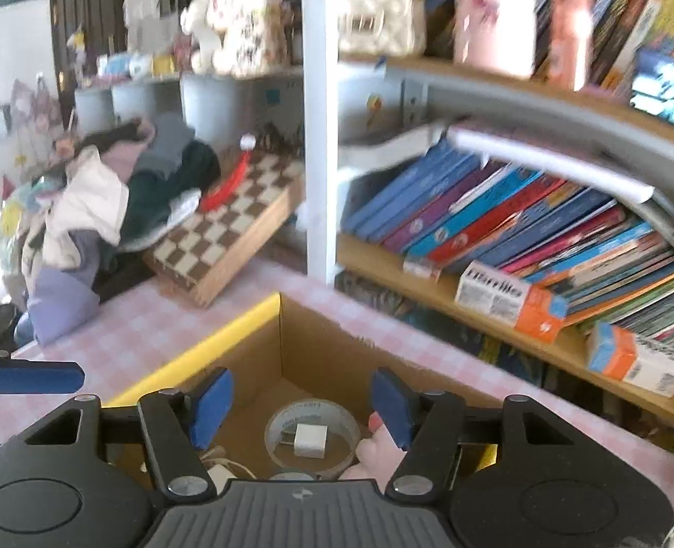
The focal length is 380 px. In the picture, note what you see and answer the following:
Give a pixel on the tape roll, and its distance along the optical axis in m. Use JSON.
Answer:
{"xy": [339, 416], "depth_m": 0.329}

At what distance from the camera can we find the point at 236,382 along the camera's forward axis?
13.76 inches

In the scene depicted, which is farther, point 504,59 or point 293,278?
point 293,278

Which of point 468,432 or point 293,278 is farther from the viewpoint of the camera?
point 293,278

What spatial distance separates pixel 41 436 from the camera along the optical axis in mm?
57

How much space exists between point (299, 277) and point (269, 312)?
0.243 meters

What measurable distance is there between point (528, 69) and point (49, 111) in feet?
8.628

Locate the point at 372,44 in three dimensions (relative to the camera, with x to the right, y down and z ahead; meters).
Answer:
(0.048, -0.269, 0.391)

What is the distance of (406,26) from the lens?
359 mm

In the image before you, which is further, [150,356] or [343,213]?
[343,213]

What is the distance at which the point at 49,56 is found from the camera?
1616 millimetres

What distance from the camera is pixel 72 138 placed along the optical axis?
175.8 centimetres

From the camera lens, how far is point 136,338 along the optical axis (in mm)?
458

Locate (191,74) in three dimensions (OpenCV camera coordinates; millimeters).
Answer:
(-293, -422, 681)

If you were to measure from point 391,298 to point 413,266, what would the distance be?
0.268ft

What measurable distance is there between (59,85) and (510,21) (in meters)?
2.610

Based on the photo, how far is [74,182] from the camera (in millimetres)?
502

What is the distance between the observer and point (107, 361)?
41.5 centimetres
